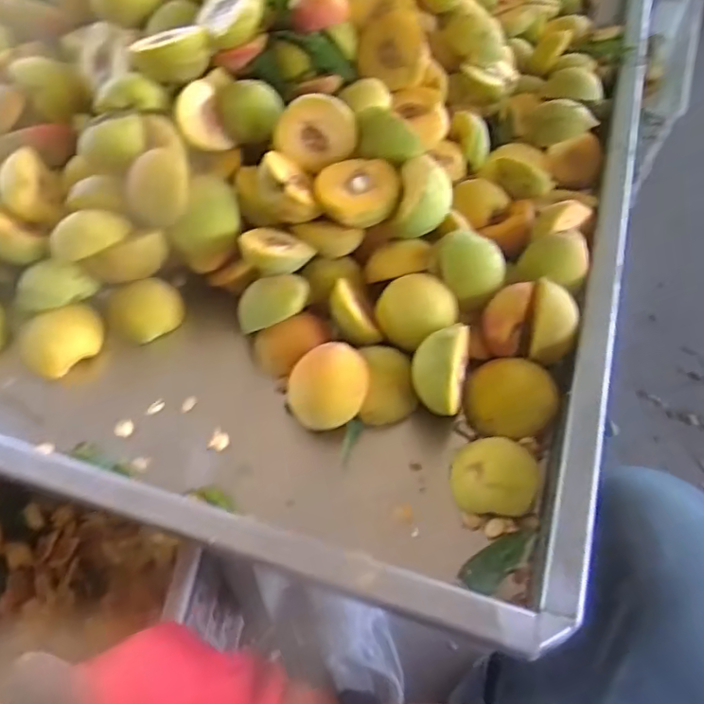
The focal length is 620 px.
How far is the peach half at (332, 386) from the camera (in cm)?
45.1
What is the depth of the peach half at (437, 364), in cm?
44.5
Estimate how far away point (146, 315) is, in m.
0.504
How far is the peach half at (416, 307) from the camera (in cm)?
48.1
